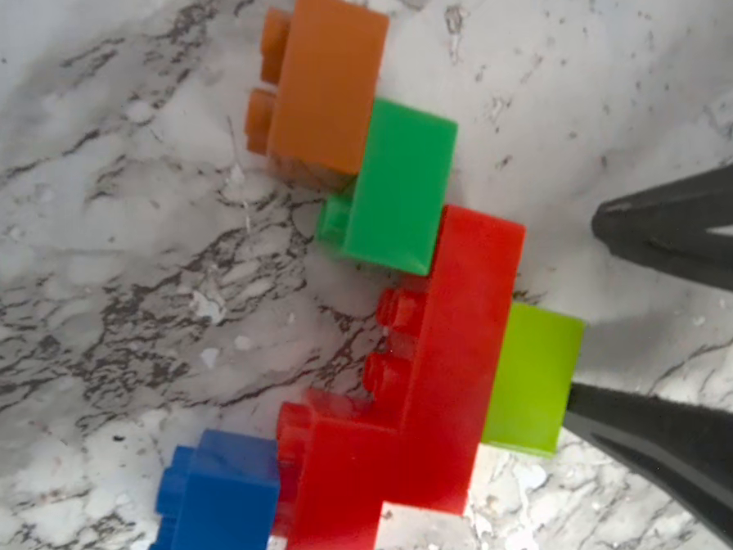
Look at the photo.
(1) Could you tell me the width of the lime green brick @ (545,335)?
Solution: roughly 1.8 centimetres
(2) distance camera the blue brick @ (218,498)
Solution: roughly 11.2 centimetres
